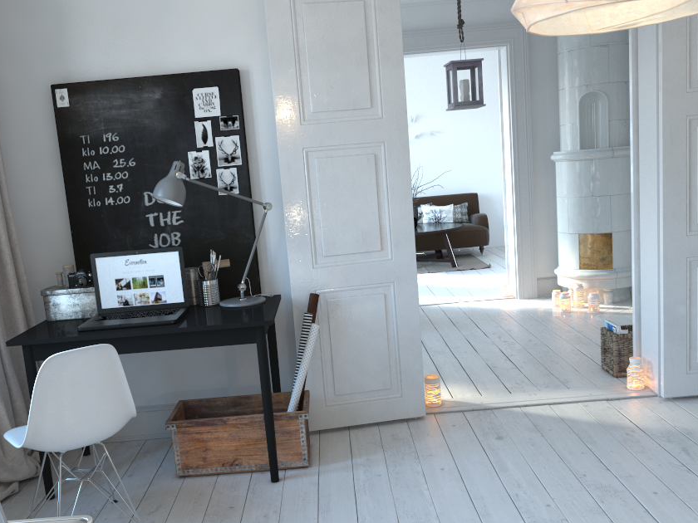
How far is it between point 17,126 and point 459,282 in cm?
539

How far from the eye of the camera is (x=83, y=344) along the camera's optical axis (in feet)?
10.5

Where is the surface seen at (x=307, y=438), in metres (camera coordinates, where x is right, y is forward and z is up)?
(-0.20, 3.53, -0.86)

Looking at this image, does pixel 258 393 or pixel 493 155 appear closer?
pixel 258 393

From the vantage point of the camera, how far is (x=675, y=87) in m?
3.77

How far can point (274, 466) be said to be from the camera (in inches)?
129

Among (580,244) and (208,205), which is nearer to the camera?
(208,205)

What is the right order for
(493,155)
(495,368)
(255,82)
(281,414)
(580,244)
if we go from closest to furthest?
1. (281,414)
2. (255,82)
3. (495,368)
4. (580,244)
5. (493,155)

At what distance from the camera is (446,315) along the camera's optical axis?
6.53m

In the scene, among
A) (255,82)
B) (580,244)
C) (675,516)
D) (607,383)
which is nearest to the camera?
(675,516)

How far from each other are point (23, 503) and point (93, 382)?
101 cm

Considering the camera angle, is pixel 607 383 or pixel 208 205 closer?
pixel 208 205

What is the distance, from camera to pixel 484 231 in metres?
10.1

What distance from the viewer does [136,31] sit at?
3727mm

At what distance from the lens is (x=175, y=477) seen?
342cm

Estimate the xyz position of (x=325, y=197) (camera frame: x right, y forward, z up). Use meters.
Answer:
(-0.12, 3.72, 0.32)

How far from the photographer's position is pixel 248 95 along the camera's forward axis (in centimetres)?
379

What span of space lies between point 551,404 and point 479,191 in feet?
23.4

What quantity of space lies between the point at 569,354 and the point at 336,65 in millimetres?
2603

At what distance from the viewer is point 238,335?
321 centimetres

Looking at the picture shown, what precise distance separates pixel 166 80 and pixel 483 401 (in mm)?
2425

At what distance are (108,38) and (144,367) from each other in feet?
5.64

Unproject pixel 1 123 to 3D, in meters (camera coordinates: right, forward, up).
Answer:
(-1.79, 3.76, 0.71)
